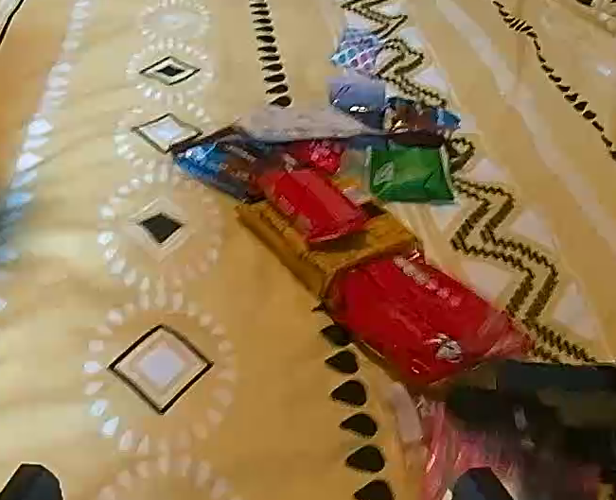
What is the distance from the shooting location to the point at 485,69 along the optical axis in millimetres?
574

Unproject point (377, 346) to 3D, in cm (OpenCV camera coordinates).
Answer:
(3.5, 4.8, 29.1)

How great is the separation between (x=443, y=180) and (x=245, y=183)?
0.144 meters

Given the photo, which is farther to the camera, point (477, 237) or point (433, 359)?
point (477, 237)

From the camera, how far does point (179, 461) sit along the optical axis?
9.19 inches

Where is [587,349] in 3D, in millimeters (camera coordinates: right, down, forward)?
(171, 56, 323)

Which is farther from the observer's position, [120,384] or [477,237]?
[477,237]

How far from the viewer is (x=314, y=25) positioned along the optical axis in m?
0.580

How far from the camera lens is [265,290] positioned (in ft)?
1.031

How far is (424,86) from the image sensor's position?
52.5 centimetres

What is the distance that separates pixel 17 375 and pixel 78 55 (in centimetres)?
32.6

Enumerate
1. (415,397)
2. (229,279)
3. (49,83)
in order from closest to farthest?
(415,397) < (229,279) < (49,83)

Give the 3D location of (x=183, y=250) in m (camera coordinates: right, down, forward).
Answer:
(-0.070, 0.000, 0.324)

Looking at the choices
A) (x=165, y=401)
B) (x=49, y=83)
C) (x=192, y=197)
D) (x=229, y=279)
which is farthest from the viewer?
(x=49, y=83)

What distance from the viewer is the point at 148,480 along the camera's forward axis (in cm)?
22.4

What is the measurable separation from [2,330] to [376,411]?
0.625 feet

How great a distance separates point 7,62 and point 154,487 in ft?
1.311

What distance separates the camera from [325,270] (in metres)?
0.314

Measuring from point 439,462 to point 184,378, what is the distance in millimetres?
128

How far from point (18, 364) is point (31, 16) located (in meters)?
0.418

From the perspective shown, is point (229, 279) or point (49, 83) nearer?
point (229, 279)

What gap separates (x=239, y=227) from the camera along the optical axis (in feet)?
1.138

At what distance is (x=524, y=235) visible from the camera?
0.391 m
